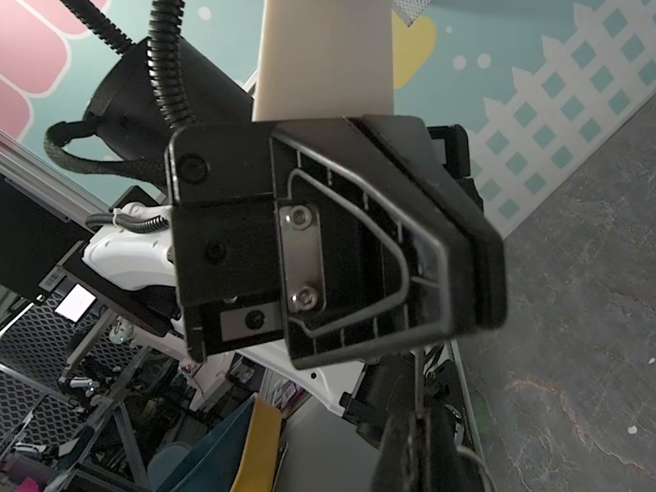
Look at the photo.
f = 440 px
The spot at [609, 136] has a depth from the camera of 59 cm.
Along the camera's viewing axis, the spot at [419, 230] is 7 cm out.
In this image, the depth of the spot at [249, 276] is roughly 14 cm.
